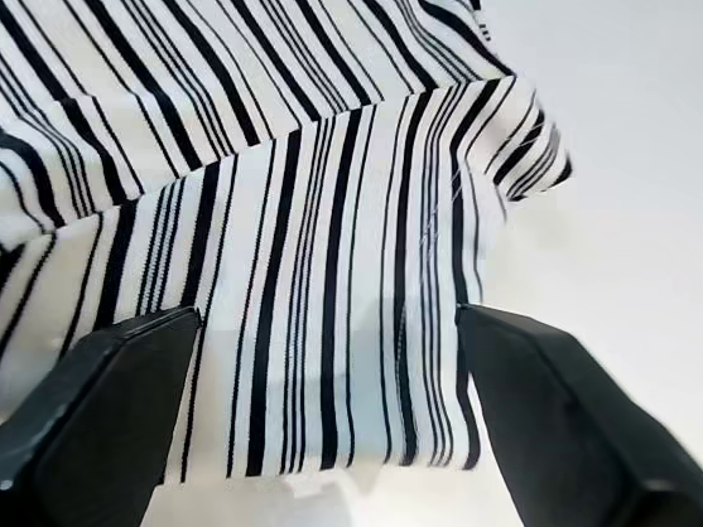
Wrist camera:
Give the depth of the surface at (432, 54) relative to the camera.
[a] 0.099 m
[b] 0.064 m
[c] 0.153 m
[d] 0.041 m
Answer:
c
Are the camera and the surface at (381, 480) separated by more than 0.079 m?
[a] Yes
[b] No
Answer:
a
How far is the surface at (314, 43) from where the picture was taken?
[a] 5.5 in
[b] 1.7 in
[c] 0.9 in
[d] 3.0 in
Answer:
a
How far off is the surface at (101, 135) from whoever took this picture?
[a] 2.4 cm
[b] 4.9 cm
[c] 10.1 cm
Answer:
c
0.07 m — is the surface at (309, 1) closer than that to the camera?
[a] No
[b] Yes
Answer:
a
